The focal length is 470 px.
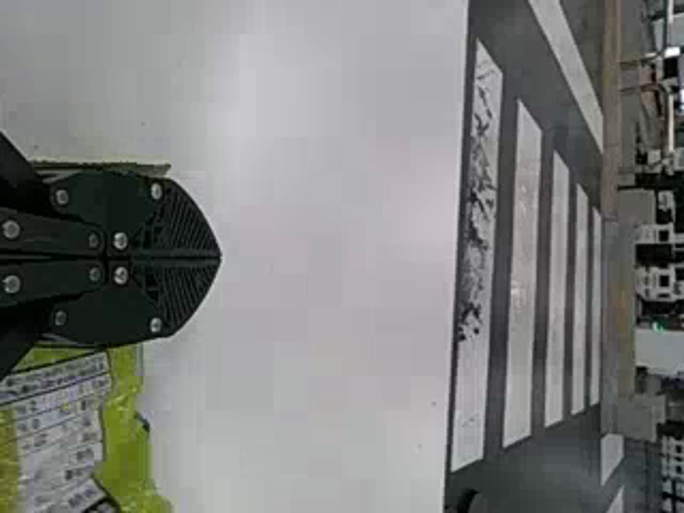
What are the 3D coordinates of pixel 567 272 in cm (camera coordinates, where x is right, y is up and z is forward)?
(204.2, -14.6, 412.4)

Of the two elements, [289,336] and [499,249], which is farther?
[499,249]

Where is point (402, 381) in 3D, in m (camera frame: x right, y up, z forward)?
(0.053, -0.108, 0.398)

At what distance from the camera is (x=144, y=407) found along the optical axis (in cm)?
21.9

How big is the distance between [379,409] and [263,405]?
0.13 meters

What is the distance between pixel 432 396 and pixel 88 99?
36.8 cm

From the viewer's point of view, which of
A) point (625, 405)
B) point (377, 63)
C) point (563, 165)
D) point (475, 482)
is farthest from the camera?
point (625, 405)

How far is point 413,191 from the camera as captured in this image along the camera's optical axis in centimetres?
41.8

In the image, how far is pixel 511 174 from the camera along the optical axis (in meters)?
2.93

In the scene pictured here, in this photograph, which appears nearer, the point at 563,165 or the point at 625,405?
the point at 563,165

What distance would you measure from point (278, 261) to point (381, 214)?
12.0cm

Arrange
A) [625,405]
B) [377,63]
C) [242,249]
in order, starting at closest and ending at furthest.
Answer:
[242,249]
[377,63]
[625,405]

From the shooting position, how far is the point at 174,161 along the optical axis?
9.13 inches

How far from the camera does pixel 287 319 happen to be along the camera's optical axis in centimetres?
29.3

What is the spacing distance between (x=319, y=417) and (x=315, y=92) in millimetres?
221

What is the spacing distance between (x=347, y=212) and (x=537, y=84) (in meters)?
3.65

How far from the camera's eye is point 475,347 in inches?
95.77

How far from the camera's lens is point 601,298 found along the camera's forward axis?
5526 mm

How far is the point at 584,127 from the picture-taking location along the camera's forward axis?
192.35 inches

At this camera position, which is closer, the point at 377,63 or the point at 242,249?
the point at 242,249

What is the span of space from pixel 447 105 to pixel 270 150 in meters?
0.26

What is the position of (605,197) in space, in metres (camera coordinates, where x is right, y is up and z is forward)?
(3.273, 0.730, 5.617)

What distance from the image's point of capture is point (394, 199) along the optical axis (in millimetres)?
393
